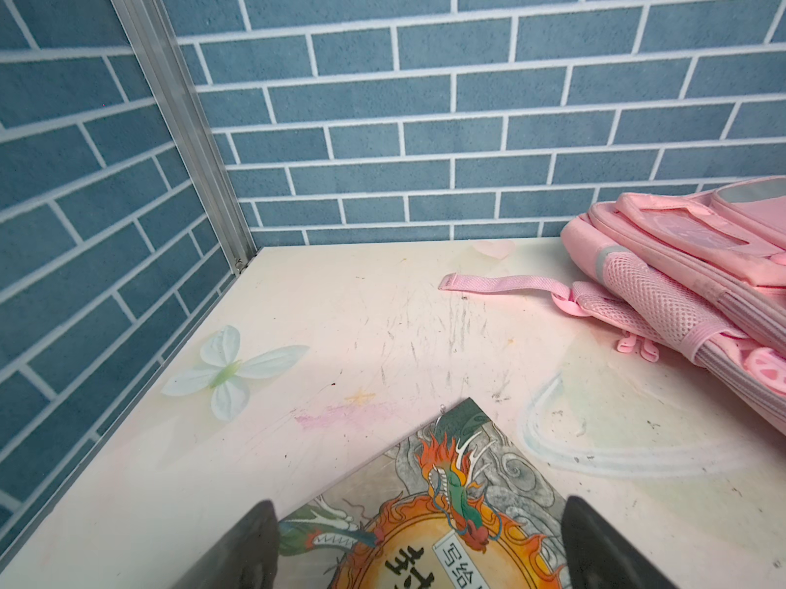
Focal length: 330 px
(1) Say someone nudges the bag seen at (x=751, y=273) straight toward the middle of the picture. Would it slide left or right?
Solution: left
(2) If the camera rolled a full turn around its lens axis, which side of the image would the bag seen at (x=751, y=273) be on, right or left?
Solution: right
